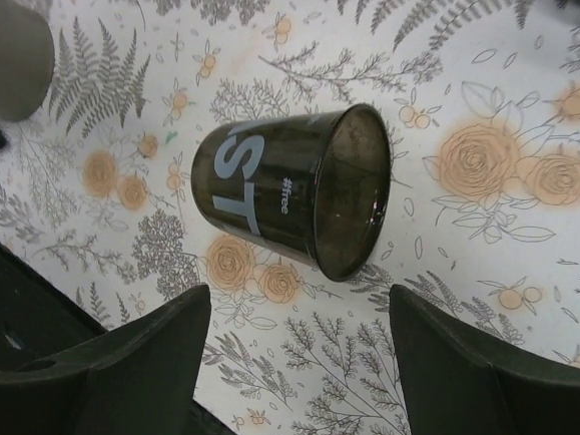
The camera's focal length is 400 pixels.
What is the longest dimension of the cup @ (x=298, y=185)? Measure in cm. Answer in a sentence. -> In real life, the cup @ (x=298, y=185) is about 11.0 cm long.
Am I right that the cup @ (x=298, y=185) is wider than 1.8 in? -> Yep
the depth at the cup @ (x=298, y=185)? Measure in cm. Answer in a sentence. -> The cup @ (x=298, y=185) is at a depth of 16.7 cm.
